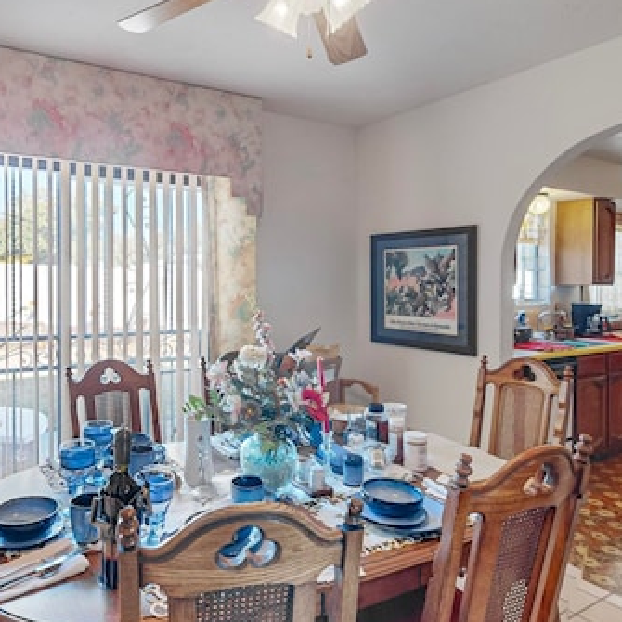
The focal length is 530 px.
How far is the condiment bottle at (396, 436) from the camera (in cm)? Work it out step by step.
Edges: (396, 414), (397, 464)
Physical size ≈ 19.1 cm
Size in pixels = √((397 - 396)² + (464 - 414)²) = 50 px
Depth = focal length · physical size / size in pixels = 530 · 19.1 / 50 = 202.5 cm
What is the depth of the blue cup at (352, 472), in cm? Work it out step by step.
Edges: (354, 452), (353, 487)
Physical size ≈ 11.6 cm
Size in pixels = √((354 - 353)² + (487 - 452)²) = 35 px
Depth = focal length · physical size / size in pixels = 530 · 11.6 / 35 = 175.7 cm
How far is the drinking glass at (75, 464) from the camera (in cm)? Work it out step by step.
Edges: (73, 439), (73, 495)
Physical size ≈ 18.3 cm
Size in pixels = 495 - 439 = 56 px
Depth = focal length · physical size / size in pixels = 530 · 18.3 / 56 = 173.2 cm
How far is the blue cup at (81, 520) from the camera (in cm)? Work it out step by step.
Edges: (81, 493), (85, 546)
Physical size ≈ 14.3 cm
Size in pixels = √((85 - 81)² + (546 - 493)²) = 53 px
Depth = focal length · physical size / size in pixels = 530 · 14.3 / 53 = 143.0 cm
